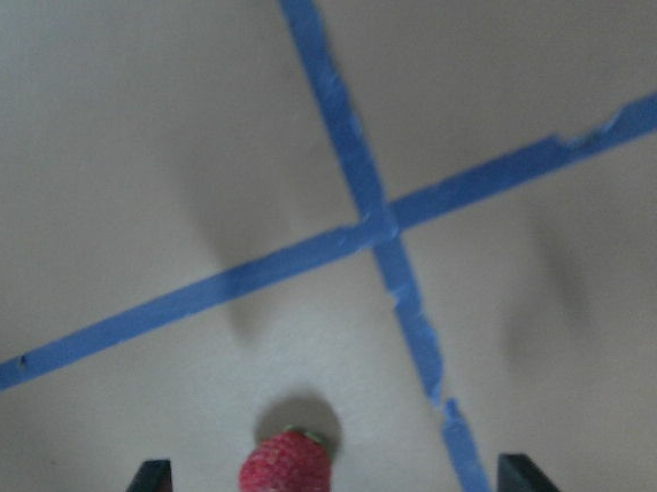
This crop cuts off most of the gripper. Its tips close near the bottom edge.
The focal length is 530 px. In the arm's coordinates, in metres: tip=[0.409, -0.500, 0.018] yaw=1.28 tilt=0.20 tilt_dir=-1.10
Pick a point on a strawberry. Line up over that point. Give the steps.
Strawberry: at (285, 475)
Going straight down, the gripper lands at: (337, 424)
Gap right in the picture: about -0.014 m
Gap up in the picture: about -0.007 m
Picture right, in the arm's axes = (cos(yaw), sin(yaw)) = (cos(1.28), sin(1.28)) = (0.287, 0.958)
Picture up, in the arm's axes = (-sin(yaw), cos(yaw)) = (-0.958, 0.287)
Move = gap right * picture right + gap up * picture up = -0.014 * (0.287, 0.958) + (-0.007) * (-0.958, 0.287) = (0.003, -0.015) m
Goal = tip + move = (0.409, -0.500) + (0.003, -0.015) = (0.412, -0.515) m
Length of the move = sqrt(0.003^2 + (-0.015)^2) = 0.015 m
Lined up before the move (within 0.02 m)? 0.015 < 0.02, so yes
